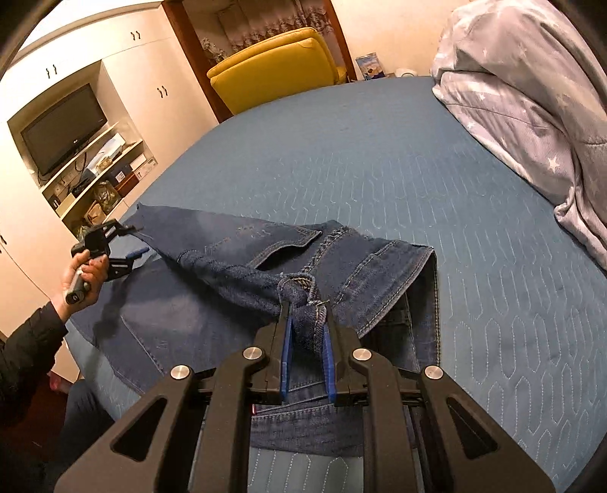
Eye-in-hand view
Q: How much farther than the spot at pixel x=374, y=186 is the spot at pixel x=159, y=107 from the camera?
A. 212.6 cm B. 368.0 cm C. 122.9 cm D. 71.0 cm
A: C
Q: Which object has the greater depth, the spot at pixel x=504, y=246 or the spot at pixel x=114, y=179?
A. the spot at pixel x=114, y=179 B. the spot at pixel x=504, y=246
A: A
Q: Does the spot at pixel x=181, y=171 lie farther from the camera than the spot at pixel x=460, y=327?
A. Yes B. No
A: A
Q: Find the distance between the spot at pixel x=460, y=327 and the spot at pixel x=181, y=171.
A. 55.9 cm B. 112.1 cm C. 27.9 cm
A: B
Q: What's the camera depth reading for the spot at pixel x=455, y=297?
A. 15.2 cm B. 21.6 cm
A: B
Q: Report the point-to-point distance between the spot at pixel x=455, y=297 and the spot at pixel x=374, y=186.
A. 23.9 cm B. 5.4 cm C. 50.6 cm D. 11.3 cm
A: A
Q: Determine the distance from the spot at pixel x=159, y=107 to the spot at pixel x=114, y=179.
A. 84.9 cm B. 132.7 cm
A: A
